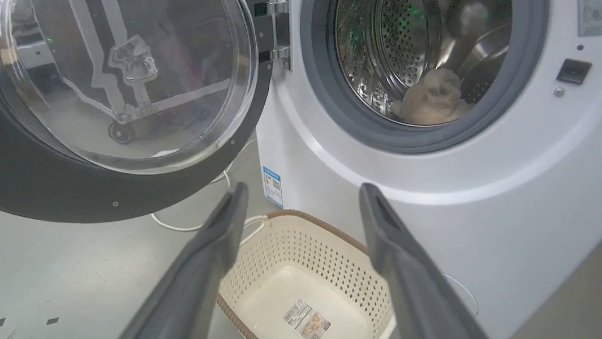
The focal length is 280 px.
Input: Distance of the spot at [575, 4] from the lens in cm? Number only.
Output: 24.7
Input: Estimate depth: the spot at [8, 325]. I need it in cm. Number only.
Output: 54.0
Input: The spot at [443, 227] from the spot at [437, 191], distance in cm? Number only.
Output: 5.9
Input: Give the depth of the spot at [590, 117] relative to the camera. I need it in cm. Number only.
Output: 26.5
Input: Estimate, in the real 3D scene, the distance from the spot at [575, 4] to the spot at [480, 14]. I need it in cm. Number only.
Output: 42.4
